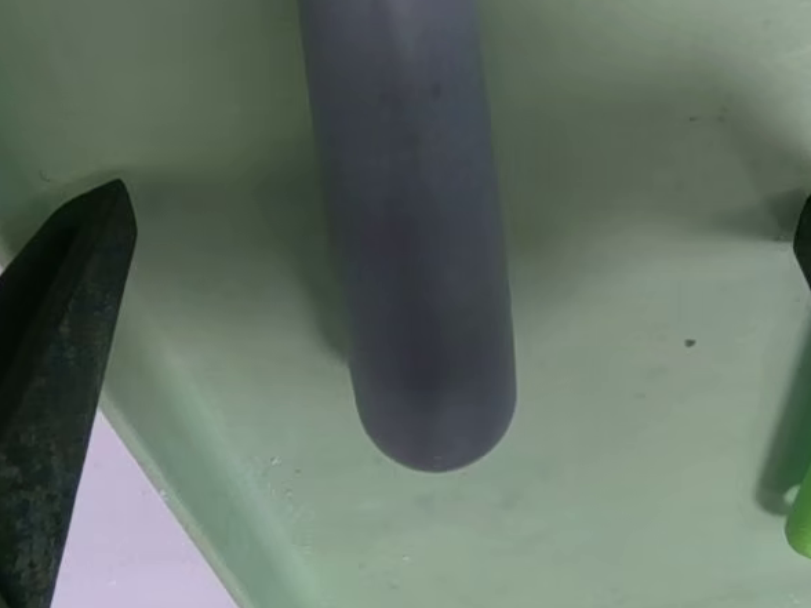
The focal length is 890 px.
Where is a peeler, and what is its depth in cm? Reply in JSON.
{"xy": [404, 164], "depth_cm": 10.6}
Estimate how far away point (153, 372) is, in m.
0.147
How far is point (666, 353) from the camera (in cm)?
14.3
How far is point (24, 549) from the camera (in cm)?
8.4
